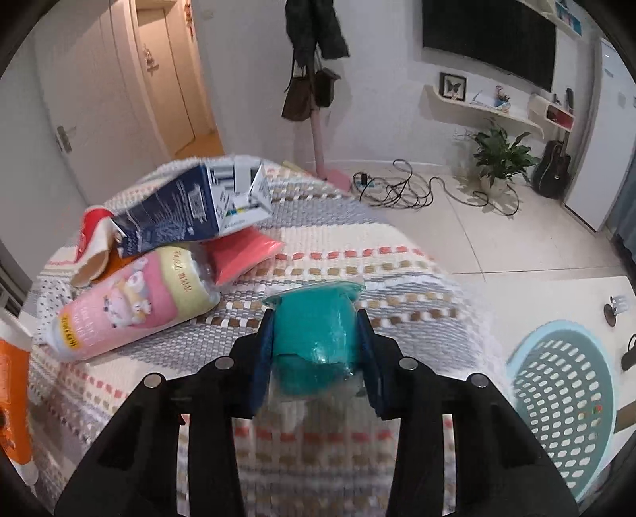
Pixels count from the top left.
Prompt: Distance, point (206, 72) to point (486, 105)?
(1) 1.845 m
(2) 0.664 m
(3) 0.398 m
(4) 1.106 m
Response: 1

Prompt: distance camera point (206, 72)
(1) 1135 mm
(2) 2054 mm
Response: 1

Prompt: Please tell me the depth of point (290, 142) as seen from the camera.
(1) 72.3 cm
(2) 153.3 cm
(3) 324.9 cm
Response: 2

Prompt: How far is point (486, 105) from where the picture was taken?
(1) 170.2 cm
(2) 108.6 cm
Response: 2

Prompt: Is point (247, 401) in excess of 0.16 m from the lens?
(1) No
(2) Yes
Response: 1

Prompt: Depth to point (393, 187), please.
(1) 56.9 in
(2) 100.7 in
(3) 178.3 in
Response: 1

